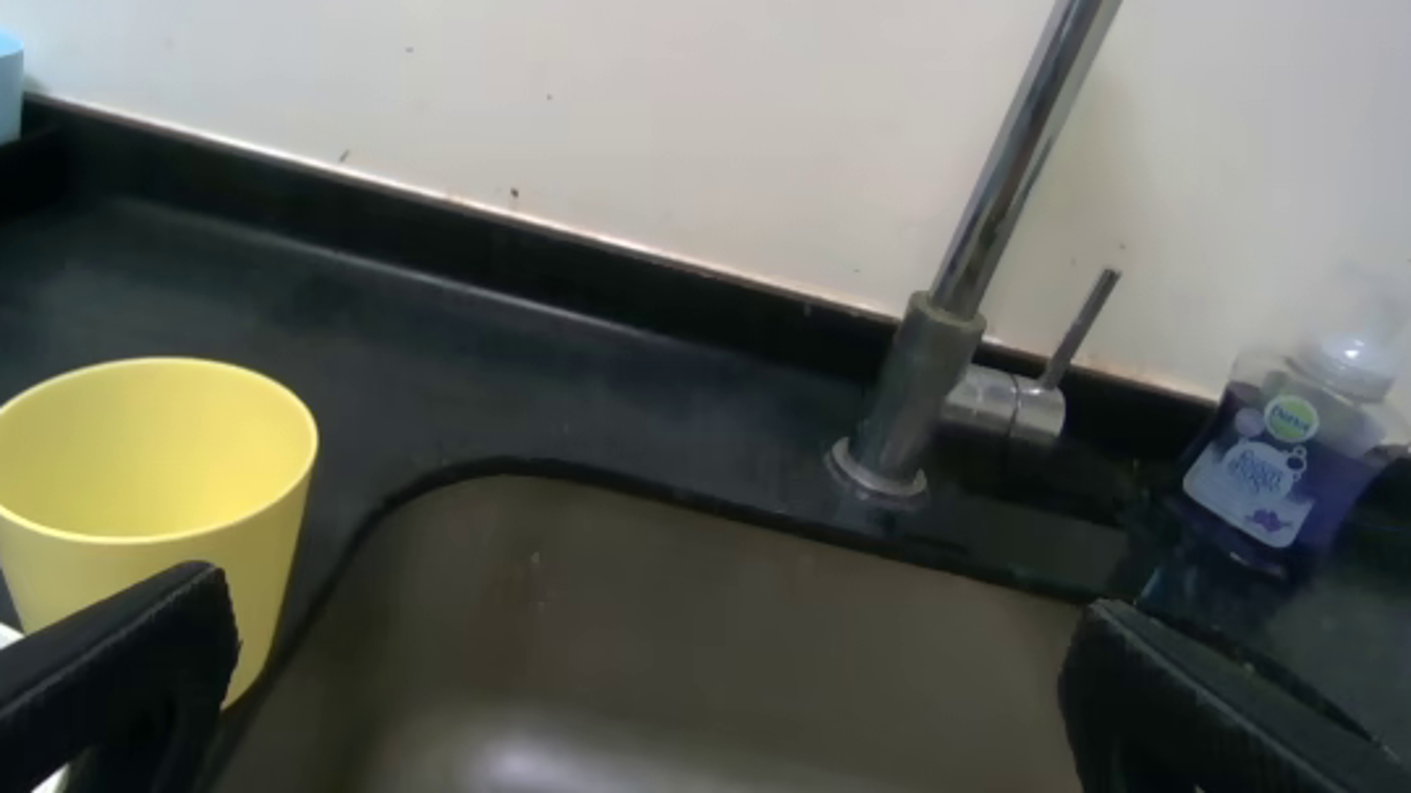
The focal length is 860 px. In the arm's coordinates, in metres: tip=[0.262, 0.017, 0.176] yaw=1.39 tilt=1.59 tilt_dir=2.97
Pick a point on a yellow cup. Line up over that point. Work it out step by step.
Yellow cup: at (142, 509)
Where the gripper would land: below the image
Error right in the image: about -0.138 m
Error up in the image: about 0.133 m
Image right, in the arm's axes = (cos(yaw), sin(yaw)) = (cos(1.39), sin(1.39)) = (0.180, 0.984)
Image up, in the arm's axes = (-sin(yaw), cos(yaw)) = (-0.984, 0.180)
Move = error right * image right + error up * image up = -0.138 * (0.180, 0.984) + 0.133 * (-0.984, 0.180) = (-0.156, -0.112) m
Target = tip + move = (0.262, 0.017) + (-0.156, -0.112) = (0.106, -0.095) m
Distance to move = sqrt((-0.156)^2 + (-0.112)^2) = 0.192 m
Already lined up (within 0.02 m)? 0.192 >= 0.02, so no
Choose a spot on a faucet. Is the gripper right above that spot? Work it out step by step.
Faucet: at (1019, 166)
Where the gripper would land: below the image
Error right in the image: about 0.151 m
Error up in the image: about 0.277 m
Image right, in the arm's axes = (cos(yaw), sin(yaw)) = (cos(1.39), sin(1.39)) = (0.180, 0.984)
Image up, in the arm's axes = (-sin(yaw), cos(yaw)) = (-0.984, 0.180)
Move = error right * image right + error up * image up = 0.151 * (0.180, 0.984) + 0.277 * (-0.984, 0.180) = (-0.245, 0.198) m
Target = tip + move = (0.262, 0.017) + (-0.245, 0.198) = (0.017, 0.215) m
Distance to move = sqrt((-0.245)^2 + 0.198^2) = 0.315 m
Lined up (within 0.02 m)? 0.315 >= 0.02, so no
